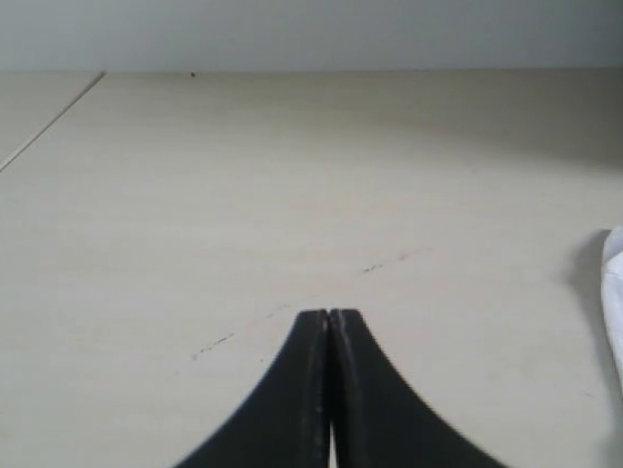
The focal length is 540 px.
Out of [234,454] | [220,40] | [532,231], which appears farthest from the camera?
[220,40]

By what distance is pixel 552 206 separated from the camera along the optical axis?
16.85 inches

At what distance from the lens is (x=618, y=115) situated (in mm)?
539

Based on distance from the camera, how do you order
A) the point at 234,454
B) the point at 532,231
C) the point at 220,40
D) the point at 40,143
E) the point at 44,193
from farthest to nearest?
1. the point at 220,40
2. the point at 40,143
3. the point at 44,193
4. the point at 532,231
5. the point at 234,454

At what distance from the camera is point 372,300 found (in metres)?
0.360

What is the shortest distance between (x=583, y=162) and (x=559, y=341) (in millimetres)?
215

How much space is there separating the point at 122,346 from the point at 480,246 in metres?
0.251

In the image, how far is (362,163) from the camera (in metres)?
0.497

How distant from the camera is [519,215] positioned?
422 mm

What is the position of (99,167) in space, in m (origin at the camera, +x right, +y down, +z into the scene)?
(-0.199, -0.063, 0.518)

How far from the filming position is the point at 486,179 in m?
0.463

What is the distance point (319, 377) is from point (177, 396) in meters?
0.246

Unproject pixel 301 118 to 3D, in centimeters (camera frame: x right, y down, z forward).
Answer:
(-1.1, -12.3, 57.6)

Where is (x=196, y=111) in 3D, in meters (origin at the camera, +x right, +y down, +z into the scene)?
(-0.128, -0.136, 0.603)

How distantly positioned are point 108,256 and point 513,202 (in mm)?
316

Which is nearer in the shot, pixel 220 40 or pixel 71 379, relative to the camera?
pixel 71 379

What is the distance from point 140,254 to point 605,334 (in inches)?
12.48

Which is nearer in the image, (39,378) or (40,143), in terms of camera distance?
(39,378)

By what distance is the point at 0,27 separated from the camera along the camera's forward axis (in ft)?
2.266

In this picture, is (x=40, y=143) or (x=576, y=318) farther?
(x=40, y=143)

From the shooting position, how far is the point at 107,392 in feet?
1.044

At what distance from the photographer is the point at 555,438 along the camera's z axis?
0.914ft

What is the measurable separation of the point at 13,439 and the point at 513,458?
0.256m
